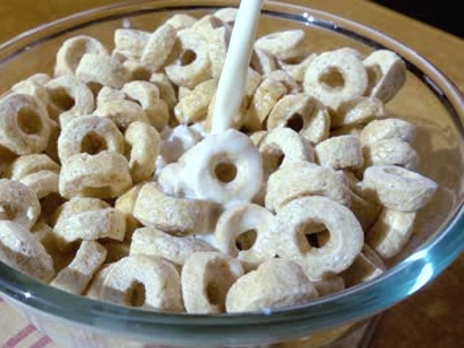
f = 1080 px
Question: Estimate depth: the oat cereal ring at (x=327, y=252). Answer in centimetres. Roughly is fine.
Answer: 19

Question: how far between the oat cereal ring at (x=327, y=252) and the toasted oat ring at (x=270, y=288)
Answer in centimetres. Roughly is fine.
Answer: 2

